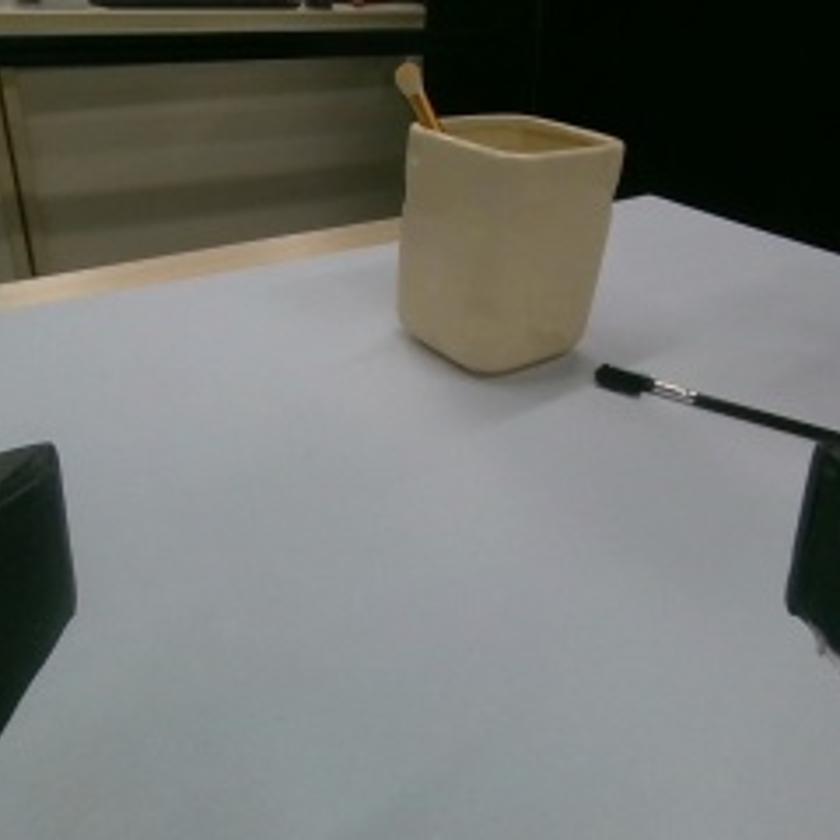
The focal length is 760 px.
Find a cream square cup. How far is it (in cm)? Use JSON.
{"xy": [505, 243], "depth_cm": 33.9}
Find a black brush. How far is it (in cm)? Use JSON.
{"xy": [733, 411], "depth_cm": 35.9}
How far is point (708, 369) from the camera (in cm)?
39.9
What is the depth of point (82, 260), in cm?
153.9
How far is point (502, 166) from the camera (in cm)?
32.2
